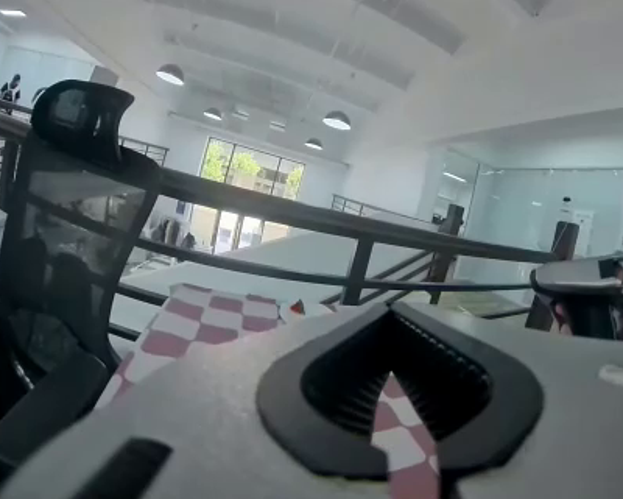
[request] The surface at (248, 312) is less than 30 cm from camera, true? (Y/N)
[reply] N
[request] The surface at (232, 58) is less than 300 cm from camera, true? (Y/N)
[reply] N
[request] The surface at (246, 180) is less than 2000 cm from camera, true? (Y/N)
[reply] Y
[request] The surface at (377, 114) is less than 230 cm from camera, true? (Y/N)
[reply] N
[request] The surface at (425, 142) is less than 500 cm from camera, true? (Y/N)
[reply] Y
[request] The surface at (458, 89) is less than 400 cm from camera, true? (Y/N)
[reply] Y
